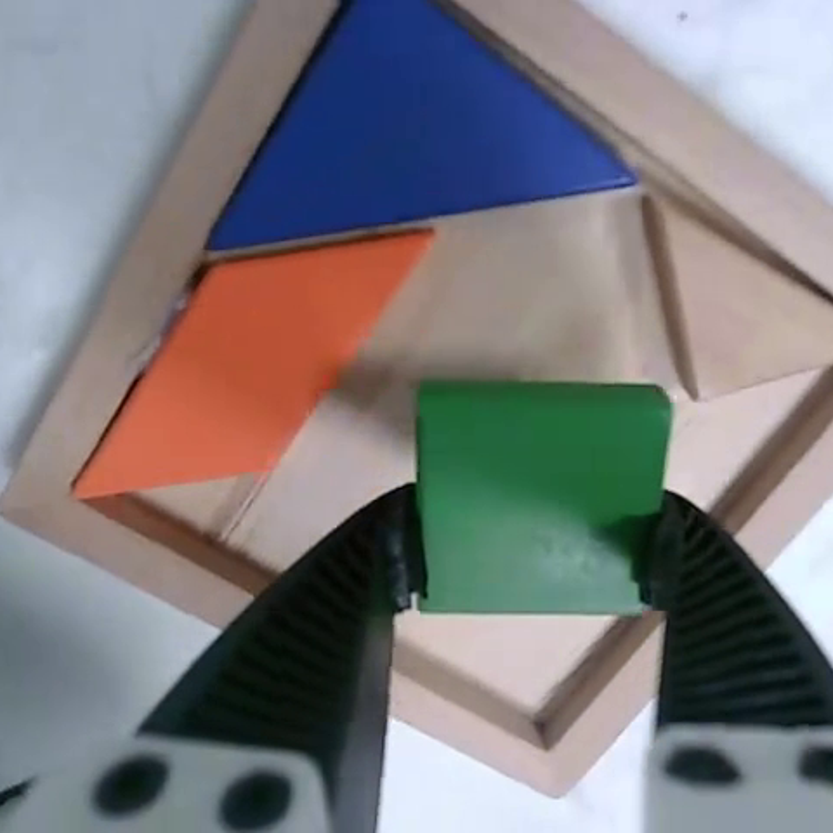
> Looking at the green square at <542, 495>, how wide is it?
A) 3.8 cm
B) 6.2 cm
A)
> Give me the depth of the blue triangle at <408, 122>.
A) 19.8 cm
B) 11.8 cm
B)
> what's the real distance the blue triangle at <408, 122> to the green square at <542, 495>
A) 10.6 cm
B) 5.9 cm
B)
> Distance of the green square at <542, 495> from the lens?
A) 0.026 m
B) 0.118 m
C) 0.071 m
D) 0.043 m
B)
